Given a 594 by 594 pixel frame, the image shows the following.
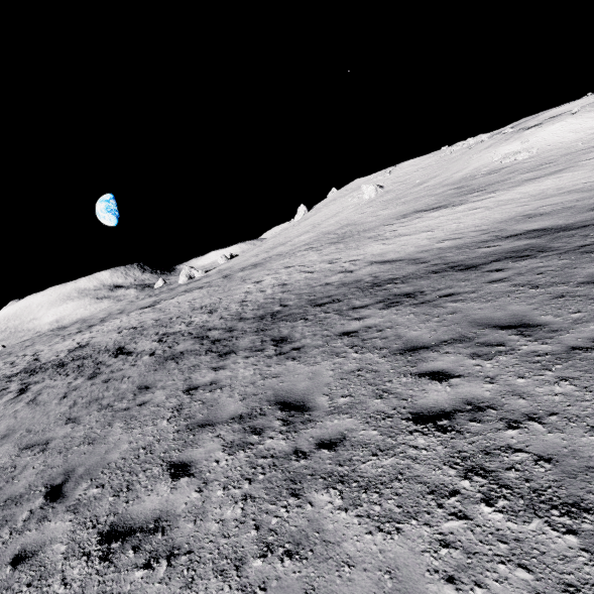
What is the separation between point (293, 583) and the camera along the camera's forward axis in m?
2.64

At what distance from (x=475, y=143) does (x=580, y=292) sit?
51.3 meters

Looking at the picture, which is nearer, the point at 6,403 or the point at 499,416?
the point at 499,416

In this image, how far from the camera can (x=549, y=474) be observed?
283cm

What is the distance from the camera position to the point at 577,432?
3.16m

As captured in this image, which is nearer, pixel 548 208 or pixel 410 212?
pixel 548 208

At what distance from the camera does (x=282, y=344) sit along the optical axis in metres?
8.99

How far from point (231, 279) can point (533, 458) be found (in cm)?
3178

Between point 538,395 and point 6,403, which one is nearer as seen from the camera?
point 538,395

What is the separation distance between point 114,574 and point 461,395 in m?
4.49

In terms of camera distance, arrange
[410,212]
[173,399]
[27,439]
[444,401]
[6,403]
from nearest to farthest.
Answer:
[444,401] → [173,399] → [27,439] → [6,403] → [410,212]

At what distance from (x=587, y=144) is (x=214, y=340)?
33115 mm

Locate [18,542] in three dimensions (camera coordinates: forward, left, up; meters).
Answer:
(4.33, 3.79, -3.33)

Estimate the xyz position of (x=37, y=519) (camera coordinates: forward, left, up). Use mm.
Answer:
(4688, 3811, -3278)

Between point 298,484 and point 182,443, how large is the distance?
8.84ft

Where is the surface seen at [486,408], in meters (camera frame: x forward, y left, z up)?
(3.89, -2.30, -1.36)

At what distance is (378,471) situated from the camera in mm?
3493

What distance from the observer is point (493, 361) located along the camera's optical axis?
4816 mm

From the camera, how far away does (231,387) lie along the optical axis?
7162mm

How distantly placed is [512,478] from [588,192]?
18.4m

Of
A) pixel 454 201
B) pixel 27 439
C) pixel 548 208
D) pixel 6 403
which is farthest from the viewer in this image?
pixel 454 201

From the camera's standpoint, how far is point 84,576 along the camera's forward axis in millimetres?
3410

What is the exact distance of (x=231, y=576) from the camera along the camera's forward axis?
2.87 meters
